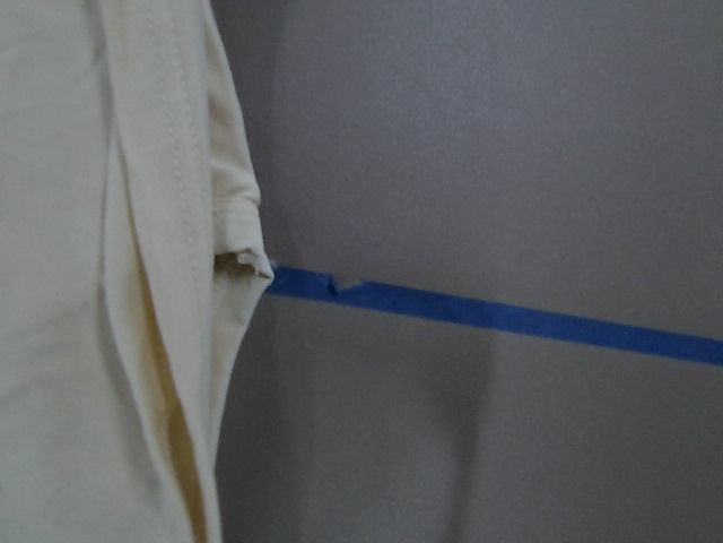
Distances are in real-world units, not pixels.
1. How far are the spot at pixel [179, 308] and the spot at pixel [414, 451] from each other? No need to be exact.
Around 10 centimeters
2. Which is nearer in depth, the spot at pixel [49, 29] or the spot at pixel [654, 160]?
The spot at pixel [49, 29]
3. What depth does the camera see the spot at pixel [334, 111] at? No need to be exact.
Around 19 centimeters
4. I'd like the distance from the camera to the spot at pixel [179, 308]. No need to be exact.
Around 14 centimeters
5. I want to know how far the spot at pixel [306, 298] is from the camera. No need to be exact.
Around 18 centimeters
